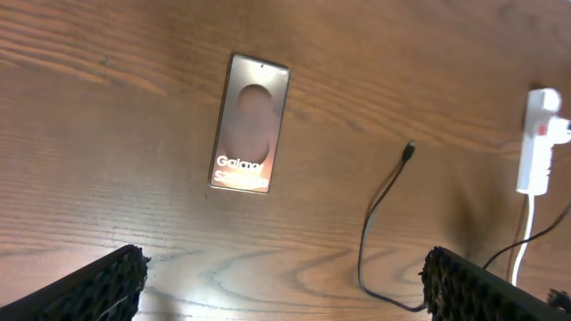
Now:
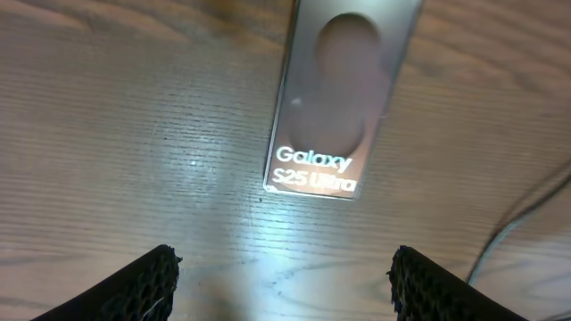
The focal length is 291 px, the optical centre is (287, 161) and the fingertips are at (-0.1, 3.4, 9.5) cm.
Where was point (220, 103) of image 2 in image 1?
[185, 131]
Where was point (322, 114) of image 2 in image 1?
[244, 137]
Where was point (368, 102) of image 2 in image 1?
[269, 131]
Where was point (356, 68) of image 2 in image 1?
[260, 112]
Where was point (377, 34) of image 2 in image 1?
[269, 96]
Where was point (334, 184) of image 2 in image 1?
[254, 181]
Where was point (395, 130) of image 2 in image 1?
[287, 149]
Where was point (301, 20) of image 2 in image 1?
[229, 87]
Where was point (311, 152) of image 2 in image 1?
[238, 160]
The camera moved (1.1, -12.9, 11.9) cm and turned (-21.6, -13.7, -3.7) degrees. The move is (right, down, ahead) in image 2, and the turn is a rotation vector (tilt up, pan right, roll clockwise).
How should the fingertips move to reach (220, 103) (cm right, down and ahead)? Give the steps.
Same point in image 1: (185, 131)
Lens distortion: small
Corrected for the turn = (185, 131) rotated by (21.6, 13.7, 3.7) degrees = (258, 9)
Shift in y = 9 - 103 = -94 px
Pixels from centre = 9 - 161 = -152 px
Depth = (focal length · move down - pixels from centre · move ahead) / shift = (291 · (-12.9) - (-152) · 11.9) / (-94) = (-3753.9 - (-1808.8)) / (-94) = -1945.1 / (-94) = 20.7 cm
Right of the camera = (x - centre x) · depth / focal length = (220 - 287) · 20.7 / 291 = -4.8 cm
Down from the camera = (y - centre y) · depth / focal length = (103 - 161) · 20.7 / 291 = -4.1 cm
From the fingertips = (right, down, depth) - fingertips = (-4.8, -4.1, 20.7) - (-0.1, 3.4, 9.5) = (-4.7, -7.5, 11.2) cm
Would the fingertips close on that exact spot? no
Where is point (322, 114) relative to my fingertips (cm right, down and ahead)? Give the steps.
Same point in image 1: (244, 137)
Lens distortion: small
Corrected for the turn = (244, 137) rotated by (21.6, 13.7, 3.7) degrees = (320, 16)
Shift in y = 16 - 114 = -98 px
Pixels from centre = 16 - 161 = -145 px
Depth = (focal length · move down - pixels from centre · move ahead) / shift = (291 · (-12.9) - (-145) · 11.9) / (-98) = (-3753.9 - (-1725.5)) / (-98) = -2028.4 / (-98) = 20.7 cm
Right of the camera = (x - centre x) · depth / focal length = (322 - 287) · 20.7 / 291 = 2.5 cm
Down from the camera = (y - centre y) · depth / focal length = (114 - 161) · 20.7 / 291 = -3.3 cm
From the fingertips = (right, down, depth) - fingertips = (2.5, -3.3, 20.7) - (-0.1, 3.4, 9.5) = (2.6, -6.7, 11.2) cm
Would the fingertips close on that exact spot? no
